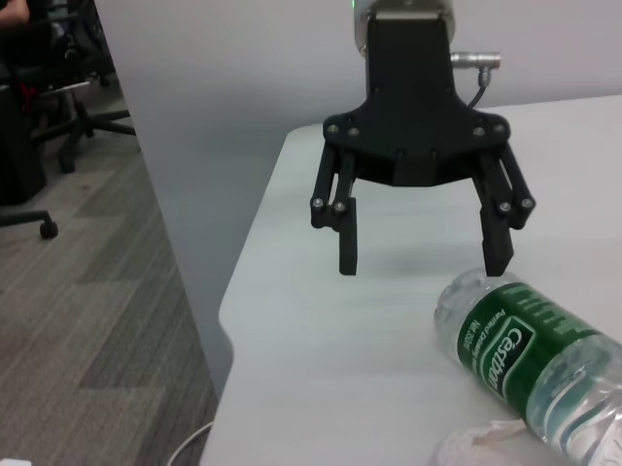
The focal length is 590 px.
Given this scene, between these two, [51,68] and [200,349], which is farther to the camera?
[51,68]

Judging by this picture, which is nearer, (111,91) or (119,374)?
(119,374)

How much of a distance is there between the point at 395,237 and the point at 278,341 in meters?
0.153

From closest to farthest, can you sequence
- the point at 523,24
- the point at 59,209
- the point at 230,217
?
the point at 523,24 → the point at 230,217 → the point at 59,209

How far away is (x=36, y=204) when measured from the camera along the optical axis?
2.562 metres

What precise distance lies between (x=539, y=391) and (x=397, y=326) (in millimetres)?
131

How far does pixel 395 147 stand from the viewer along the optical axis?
29.1cm

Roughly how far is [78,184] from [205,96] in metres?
2.155

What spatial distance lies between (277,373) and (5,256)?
213.5 centimetres

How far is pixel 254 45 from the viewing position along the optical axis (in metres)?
0.721

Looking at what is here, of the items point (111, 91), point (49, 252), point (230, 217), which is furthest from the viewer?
point (111, 91)

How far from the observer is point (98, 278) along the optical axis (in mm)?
1971

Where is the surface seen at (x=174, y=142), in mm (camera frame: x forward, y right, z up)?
(797, -193, 125)

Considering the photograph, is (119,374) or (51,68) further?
(51,68)

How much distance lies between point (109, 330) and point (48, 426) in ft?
1.146

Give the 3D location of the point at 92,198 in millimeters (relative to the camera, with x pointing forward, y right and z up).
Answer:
(2546, -965, 154)

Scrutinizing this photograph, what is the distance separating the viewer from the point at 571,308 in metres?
0.394

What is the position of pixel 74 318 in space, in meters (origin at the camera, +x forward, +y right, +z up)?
(1.786, -0.732, -0.255)

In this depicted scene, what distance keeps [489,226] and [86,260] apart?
6.583 feet

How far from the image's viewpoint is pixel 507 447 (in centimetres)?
30.7

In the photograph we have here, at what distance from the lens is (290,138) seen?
0.737 meters

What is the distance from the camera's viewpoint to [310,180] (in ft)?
2.046

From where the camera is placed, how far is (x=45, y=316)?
71.33 inches
